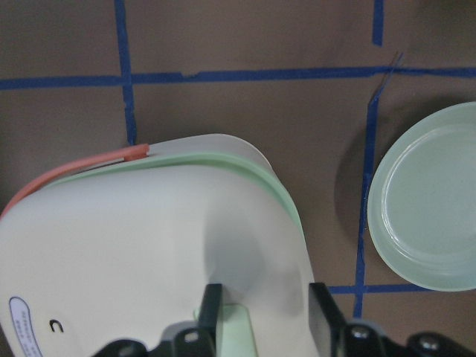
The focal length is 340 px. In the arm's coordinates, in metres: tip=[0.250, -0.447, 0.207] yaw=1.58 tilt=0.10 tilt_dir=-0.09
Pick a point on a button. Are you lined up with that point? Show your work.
Button: pixel (236, 332)
Going straight down, the gripper lands at: (265, 298)
Error right in the picture ≈ -0.014 m
Error up in the picture ≈ -0.014 m
Picture right, in the arm's axes = (cos(yaw), sin(yaw)) = (cos(1.58), sin(1.58)) = (-0.009, 1.000)
Picture up, in the arm's axes = (-sin(yaw), cos(yaw)) = (-1.000, -0.009)
Move = error right × picture right + error up × picture up = -0.014 × (-0.009, 1.000) + (-0.014) × (-1.000, -0.009) = (0.014, -0.014) m
New position = tip + move = (0.250, -0.447) + (0.014, -0.014) = (0.264, -0.461) m
Distance to move = √(0.014² + (-0.014)²) = 0.01980 m
Lined up (within 0.02 m)? 0.01980 < 0.02, so yes
